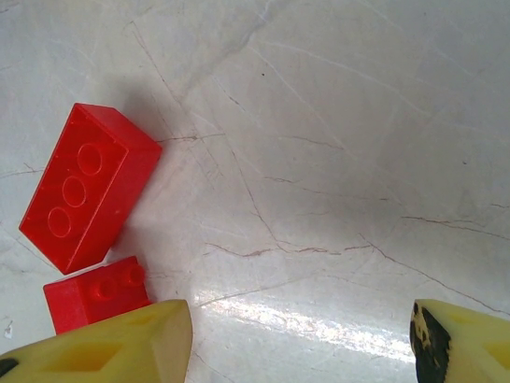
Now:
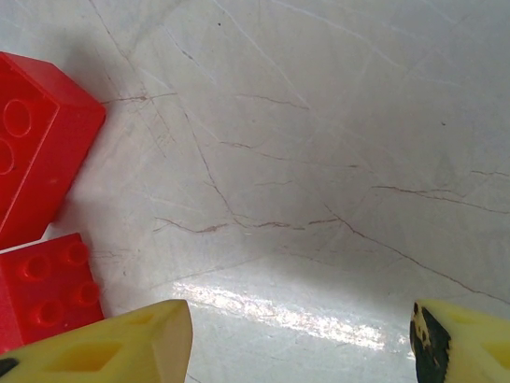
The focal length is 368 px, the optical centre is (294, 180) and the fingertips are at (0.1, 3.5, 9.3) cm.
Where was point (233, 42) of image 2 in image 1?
[276, 90]
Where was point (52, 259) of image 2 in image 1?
[117, 280]
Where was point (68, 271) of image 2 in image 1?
[129, 291]
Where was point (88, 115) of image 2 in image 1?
[148, 154]
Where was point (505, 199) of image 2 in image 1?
out of view
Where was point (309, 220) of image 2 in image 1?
[345, 247]
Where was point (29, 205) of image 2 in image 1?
[98, 233]
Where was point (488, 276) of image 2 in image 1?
[507, 297]
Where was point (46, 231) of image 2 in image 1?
[107, 254]
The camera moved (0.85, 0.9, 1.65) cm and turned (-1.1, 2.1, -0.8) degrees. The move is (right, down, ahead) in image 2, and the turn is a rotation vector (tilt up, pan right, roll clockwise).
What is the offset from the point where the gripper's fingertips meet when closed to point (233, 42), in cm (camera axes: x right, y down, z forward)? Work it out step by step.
Match in image 1: (276, 90)
Lens distortion: small
Corrected for the turn = (276, 90) rotated by (1.1, -2.1, 0.8) degrees = (264, 82)
Disparity in y = 82 - 42 = 40 px
Pixels from centre = 82 - 180 = -98 px
Depth = (focal length * move down - pixels from centre * move ahead) / disparity = (368 * 0.9 - (-98) * 1.65) / 40 = (331.2 - (-161.7)) / 40 = 492.9 / 40 = 12.3 cm
Right of the camera = (x - centre x) * depth / focal length = (233 - 294) * 12.3 / 368 = -2.0 cm
Down from the camera = (y - centre y) * depth / focal length = (42 - 180) * 12.3 / 368 = -4.6 cm
Offset = (right, down, depth) - fingertips = (-2.0, -4.6, 12.3) - (0.1, 3.5, 9.3) = (-2.1, -8.1, 3.0) cm
Between the fingers? no
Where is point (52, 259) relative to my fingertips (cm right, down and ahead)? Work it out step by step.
Match in image 1: (117, 280)
Lens distortion: small
Corrected for the turn = (117, 280) rotated by (1.1, -2.1, 0.8) degrees = (100, 272)
Disparity in x = 100 - 52 = 48 px
Pixels from centre = 100 - 294 = -194 px
Depth = (focal length * move right - pixels from centre * move ahead) / disparity = (368 * 0.85 - (-194) * 1.65) / 48 = (312.8 - (-320.1)) / 48 = 632.9 / 48 = 13.2 cm
Right of the camera = (x - centre x) * depth / focal length = (52 - 294) * 13.2 / 368 = -8.7 cm
Down from the camera = (y - centre y) * depth / focal length = (259 - 180) * 13.2 / 368 = 2.8 cm
Offset = (right, down, depth) - fingertips = (-8.7, 2.8, 13.2) - (0.1, 3.5, 9.3) = (-8.8, -0.7, 3.9) cm
Between the fingers? no
